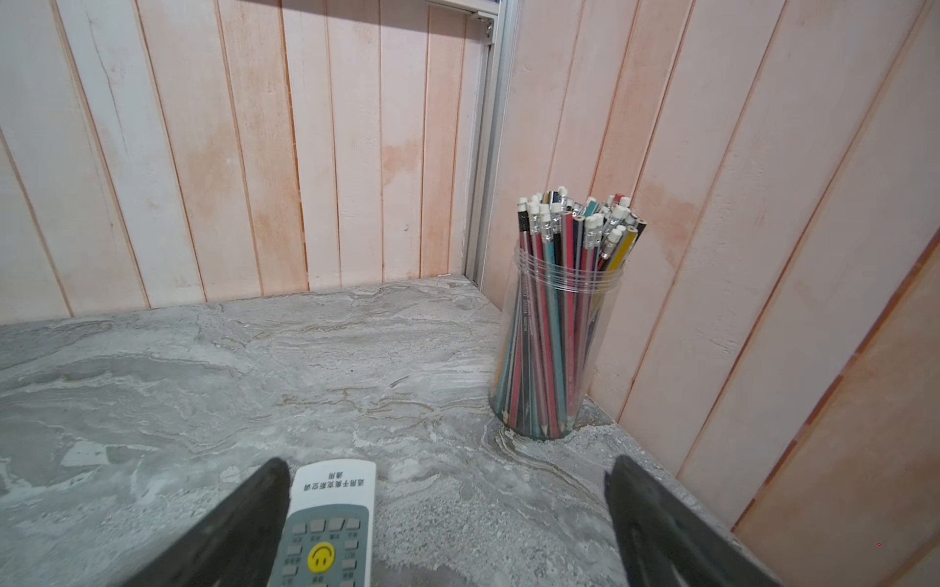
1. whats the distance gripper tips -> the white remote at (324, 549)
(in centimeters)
14.6 cm.
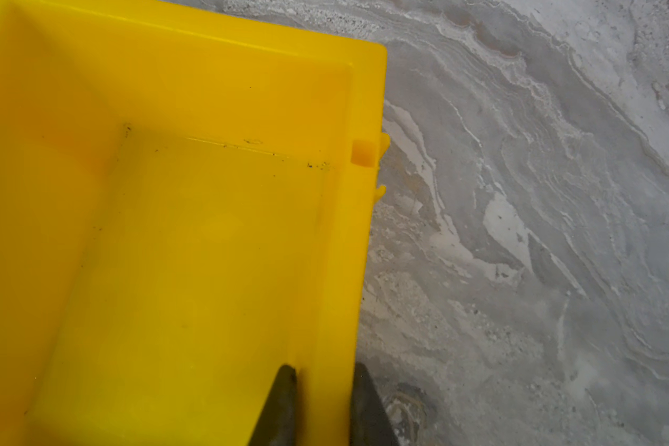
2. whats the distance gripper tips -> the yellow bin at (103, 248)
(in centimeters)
10.9 cm.
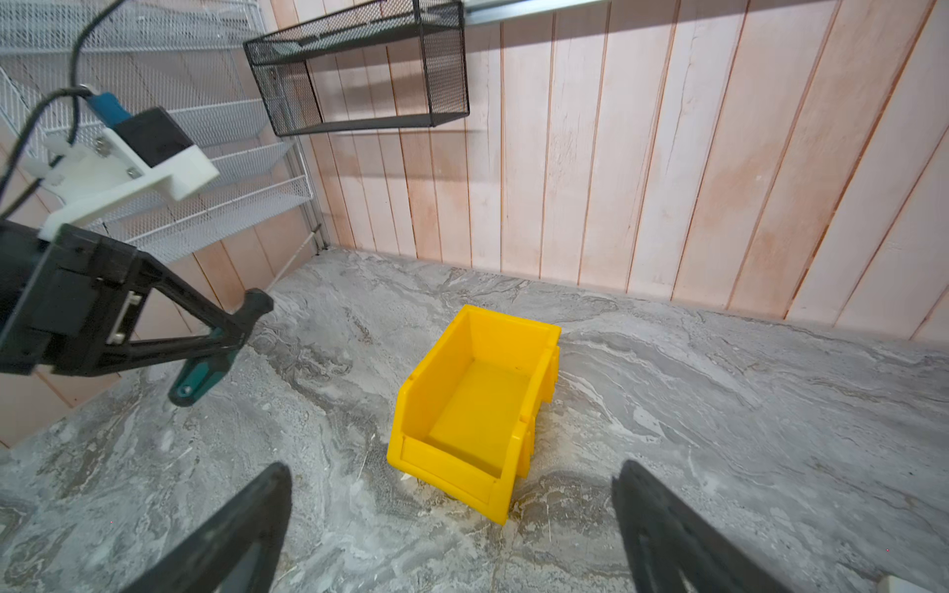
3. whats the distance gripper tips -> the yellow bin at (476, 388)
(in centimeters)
32.0 cm.
